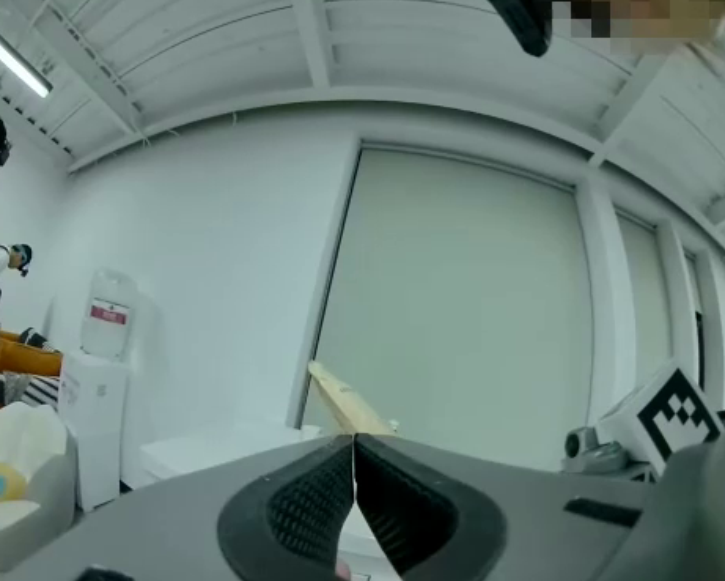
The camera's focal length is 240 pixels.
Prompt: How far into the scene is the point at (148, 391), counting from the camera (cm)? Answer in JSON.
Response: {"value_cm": 90.1}

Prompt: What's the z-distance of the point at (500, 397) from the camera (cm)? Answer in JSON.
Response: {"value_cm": 98.0}

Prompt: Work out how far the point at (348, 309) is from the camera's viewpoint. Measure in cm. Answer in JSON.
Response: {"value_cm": 116.2}

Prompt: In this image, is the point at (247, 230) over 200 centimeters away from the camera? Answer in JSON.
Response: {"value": false}

